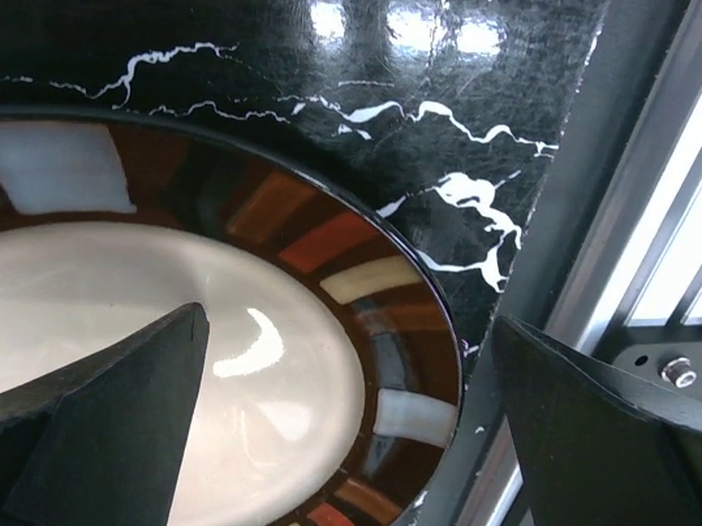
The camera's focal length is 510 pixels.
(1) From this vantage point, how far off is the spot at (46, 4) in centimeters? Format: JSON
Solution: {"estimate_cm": 11.2}
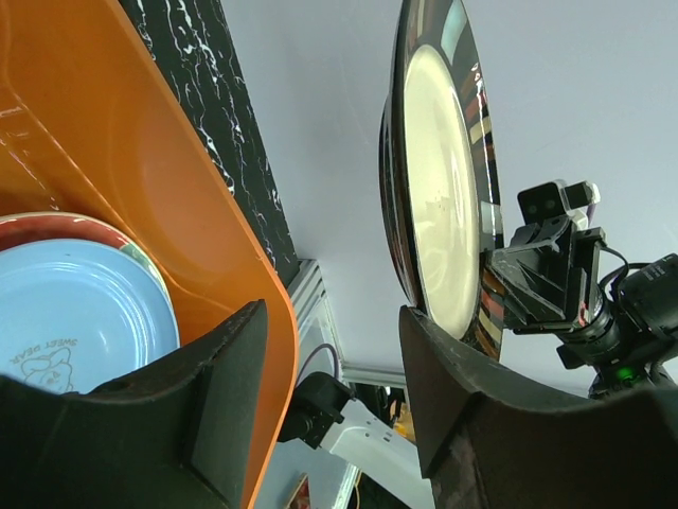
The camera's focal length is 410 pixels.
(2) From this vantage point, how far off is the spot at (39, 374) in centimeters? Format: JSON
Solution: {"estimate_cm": 29.3}
